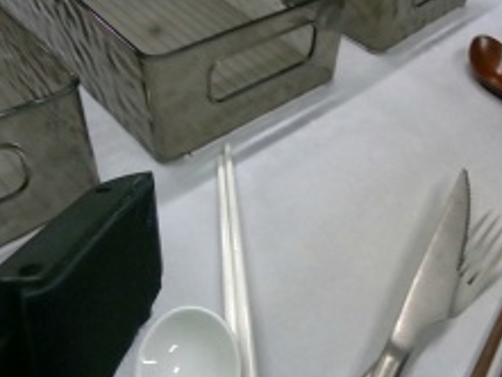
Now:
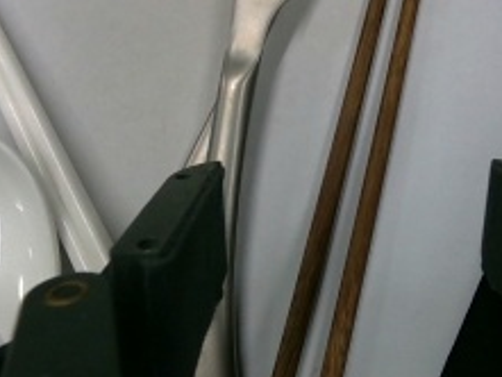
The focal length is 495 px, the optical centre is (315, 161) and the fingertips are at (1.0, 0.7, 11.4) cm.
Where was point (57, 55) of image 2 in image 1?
[269, 296]
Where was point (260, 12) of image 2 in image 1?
[416, 321]
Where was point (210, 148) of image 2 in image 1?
out of view
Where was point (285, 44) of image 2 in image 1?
[421, 350]
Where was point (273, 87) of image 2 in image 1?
[407, 376]
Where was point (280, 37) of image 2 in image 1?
[421, 344]
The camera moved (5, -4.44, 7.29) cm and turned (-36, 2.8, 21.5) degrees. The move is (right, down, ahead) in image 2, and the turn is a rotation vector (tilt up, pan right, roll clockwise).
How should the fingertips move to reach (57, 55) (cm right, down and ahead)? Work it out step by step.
In image 1: (269, 296)
Lens distortion: small
With the camera's turn undone = (269, 296) rotated by (36, -2.8, -21.5) degrees = (237, -6)
Disparity in x = 237 − 57 = 180 px
Pixels from centre = 237 − 315 = -78 px
Depth = (focal length × move right − pixels from centre × move ahead) ÷ disparity = (495 × 5 − (-78) × 7.29) ÷ 180 = (2475 − (-568.62)) ÷ 180 = 3043.62 ÷ 180 = 16.9 cm
Right of the camera = (x − centre x) × depth ÷ focal length = (57 − 315) × 16.9 ÷ 495 = -8.8 cm
Down from the camera = (y − centre y) × depth ÷ focal length = (55 − 161) × 16.9 ÷ 495 = -3.6 cm
From the fingertips = (right, down, depth) − fingertips = (-8.8, -3.6, 16.9) − (1.0, 0.7, 11.4) = (-9.8, -4.3, 5.5) cm
Would closing now pinch that exact spot? no
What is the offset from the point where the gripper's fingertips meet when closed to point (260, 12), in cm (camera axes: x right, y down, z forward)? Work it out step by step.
In image 1: (416, 321)
Lens distortion: small
With the camera's turn undone = (416, 321) rotated by (36, -2.8, -21.5) degrees = (385, -39)
Disparity in x = 385 − 260 = 125 px
Pixels from centre = 385 − 315 = 70 px
Depth = (focal length × move right − pixels from centre × move ahead) ÷ disparity = (495 × 5 − 70 × 7.29) ÷ 125 = (2475 − 510.3) ÷ 125 = 1964.7 ÷ 125 = 15.7 cm
Right of the camera = (x − centre x) × depth ÷ focal length = (260 − 315) × 15.7 ÷ 495 = -1.7 cm
Down from the camera = (y − centre y) × depth ÷ focal length = (12 − 161) × 15.7 ÷ 495 = -4.7 cm
From the fingertips = (right, down, depth) − fingertips = (-1.7, -4.7, 15.7) − (1.0, 0.7, 11.4) = (-2.7, -5.4, 4.3) cm
Would closing now pinch that exact spot? no
